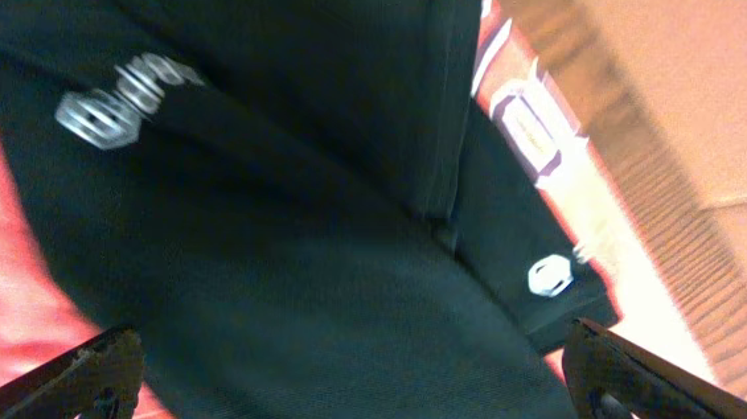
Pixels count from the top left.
How far should you strafe to line up with the black garment at 288,255? [mm] A rough figure will do.
24 mm left
how far forward along the gripper's pointing direction is the black garment at 288,255 relative to the finger tips
[mm] A rough figure will do.
approximately 72 mm
